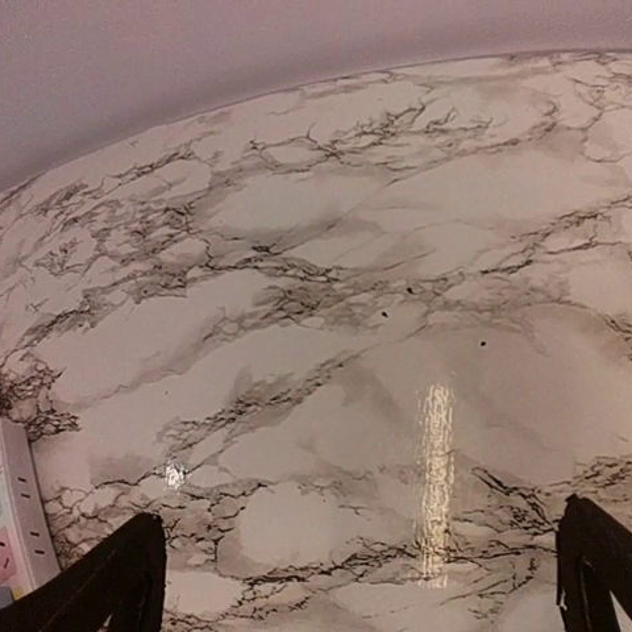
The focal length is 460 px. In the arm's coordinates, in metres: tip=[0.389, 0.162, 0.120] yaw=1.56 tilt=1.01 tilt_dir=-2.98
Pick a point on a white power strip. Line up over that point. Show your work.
White power strip: pixel (7, 543)
Going straight down, the gripper lands at: (418, 548)
Offset right in the picture ≈ -0.249 m
Offset up in the picture ≈ -0.022 m
Picture right, in the arm's axes = (cos(yaw), sin(yaw)) = (cos(1.56), sin(1.56)) = (0.011, 1.000)
Picture up, in the arm's axes = (-sin(yaw), cos(yaw)) = (-1.000, 0.011)
Move = offset right × picture right + offset up × picture up = -0.249 × (0.011, 1.000) + (-0.022) × (-1.000, 0.011) = (0.019, -0.249) m
Target = tip + move = (0.389, 0.162) + (0.019, -0.249) = (0.408, -0.087) m
Length of the move = √(0.019² + (-0.249)²) = 0.250 m
Lined up to begin with (within 0.02 m)? 0.250 ≥ 0.02, so no
